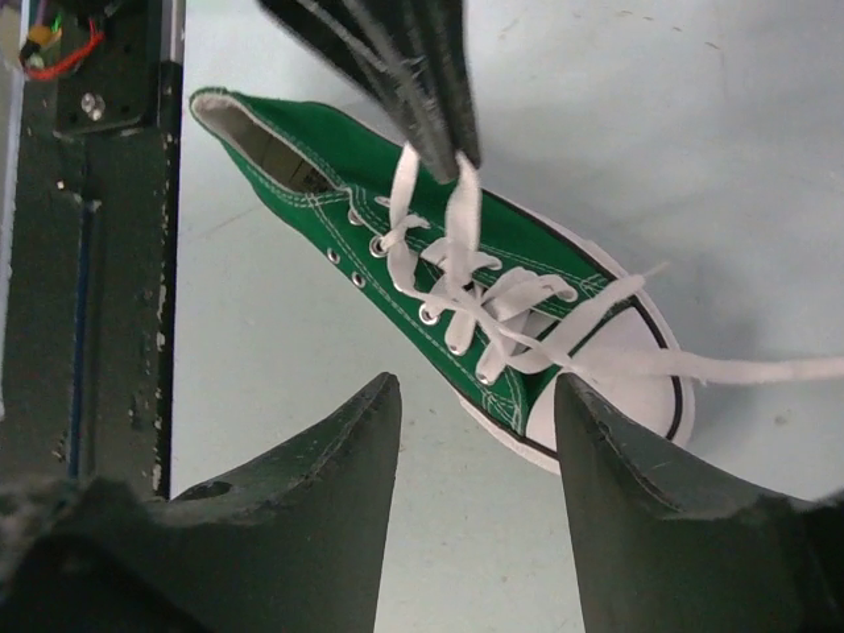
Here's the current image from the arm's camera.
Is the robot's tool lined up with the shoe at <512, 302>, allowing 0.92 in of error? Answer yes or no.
No
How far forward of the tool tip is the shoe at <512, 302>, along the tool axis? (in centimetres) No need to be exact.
Roughly 7 cm.
